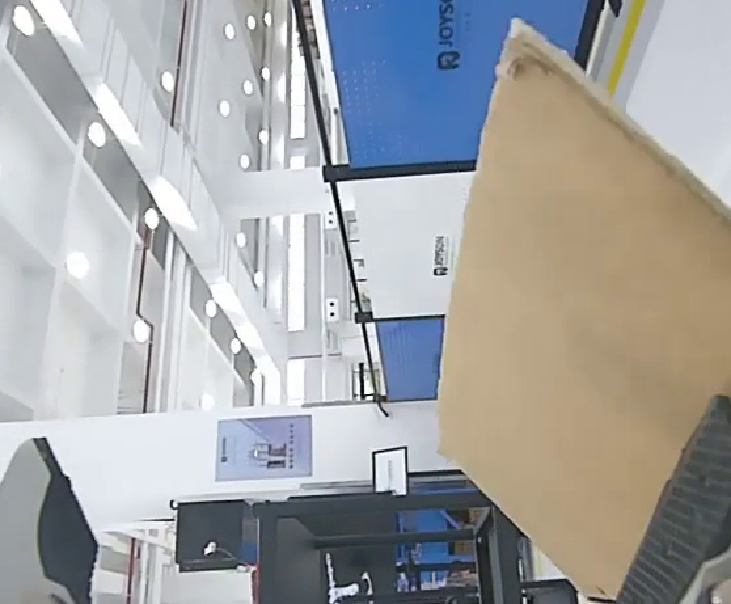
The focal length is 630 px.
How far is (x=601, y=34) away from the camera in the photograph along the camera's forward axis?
8.055 feet

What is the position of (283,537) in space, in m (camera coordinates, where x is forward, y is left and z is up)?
(0.844, 0.119, -0.335)

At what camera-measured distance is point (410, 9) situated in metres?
2.318

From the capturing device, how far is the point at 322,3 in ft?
7.507

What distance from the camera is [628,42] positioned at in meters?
2.304

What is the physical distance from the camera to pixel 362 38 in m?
2.403

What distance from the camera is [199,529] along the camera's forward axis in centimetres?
379.1

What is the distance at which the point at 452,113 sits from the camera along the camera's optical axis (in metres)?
2.709

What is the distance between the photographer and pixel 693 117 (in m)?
1.851

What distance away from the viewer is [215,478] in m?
3.935
